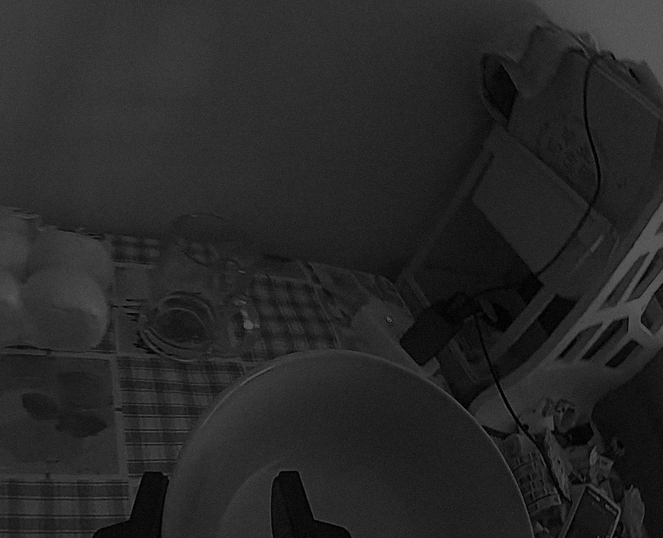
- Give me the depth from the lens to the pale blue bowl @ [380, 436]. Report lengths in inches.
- about 5.8in
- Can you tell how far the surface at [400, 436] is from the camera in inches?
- about 5.9in
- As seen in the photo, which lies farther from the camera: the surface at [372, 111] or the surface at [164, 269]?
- the surface at [372, 111]
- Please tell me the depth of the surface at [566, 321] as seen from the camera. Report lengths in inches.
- about 19.2in
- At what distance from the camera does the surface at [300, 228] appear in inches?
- about 26.2in
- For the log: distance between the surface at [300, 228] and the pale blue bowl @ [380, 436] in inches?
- about 20.9in
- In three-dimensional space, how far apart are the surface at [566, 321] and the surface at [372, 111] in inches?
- about 13.1in
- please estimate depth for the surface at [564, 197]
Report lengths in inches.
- about 21.3in
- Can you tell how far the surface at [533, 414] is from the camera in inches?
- about 23.9in
